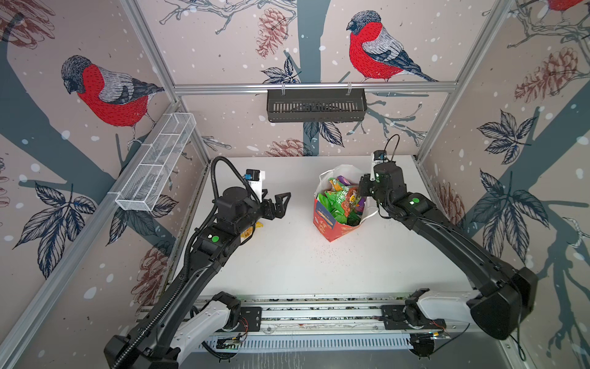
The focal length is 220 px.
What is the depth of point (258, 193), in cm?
62.0
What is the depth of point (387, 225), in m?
0.973
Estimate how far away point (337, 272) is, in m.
0.847
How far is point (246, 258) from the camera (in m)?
0.863
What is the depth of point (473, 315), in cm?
45.2
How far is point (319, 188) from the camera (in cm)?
78.0
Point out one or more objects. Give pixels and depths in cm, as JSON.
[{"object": "aluminium mounting rail", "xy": [349, 315], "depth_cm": 75.8}]
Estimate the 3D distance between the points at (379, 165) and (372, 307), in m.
0.515
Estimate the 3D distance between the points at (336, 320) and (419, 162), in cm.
94.0
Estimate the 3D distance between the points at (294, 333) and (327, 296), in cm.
16.4
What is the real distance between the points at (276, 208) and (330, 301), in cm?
43.7
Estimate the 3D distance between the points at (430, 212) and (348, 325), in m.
0.482
